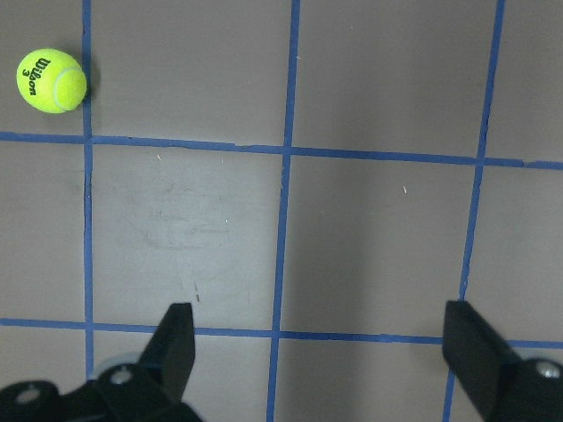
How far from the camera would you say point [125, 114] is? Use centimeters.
About 49.1cm
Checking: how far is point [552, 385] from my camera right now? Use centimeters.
About 9.1cm
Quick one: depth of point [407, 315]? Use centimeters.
About 53.5cm
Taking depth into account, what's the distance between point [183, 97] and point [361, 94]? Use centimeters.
About 21.0cm
